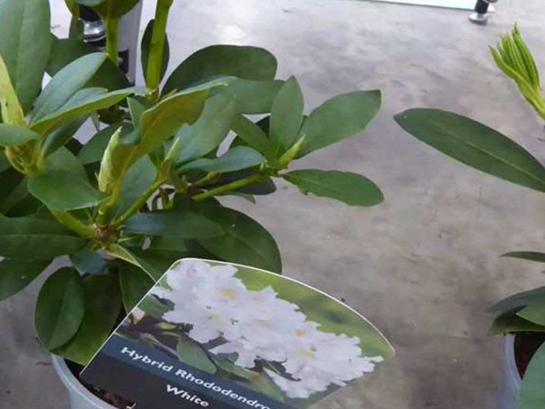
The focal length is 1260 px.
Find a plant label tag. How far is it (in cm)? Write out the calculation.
Pixel: (232, 352)
Edge pixels: (84, 368), (385, 340)
Apparent span = √((385 - 84)² + (368 - 340)²) = 302 px
Physical span ≈ 18.8 cm
Distance = focal length · physical span / apparent span = 1260 · 18.8 / 302 = 78.4 cm
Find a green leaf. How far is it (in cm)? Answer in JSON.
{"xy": [478, 146], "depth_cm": 97.1}
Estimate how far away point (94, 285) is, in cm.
91.4
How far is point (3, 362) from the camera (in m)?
1.15
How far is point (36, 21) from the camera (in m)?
0.80
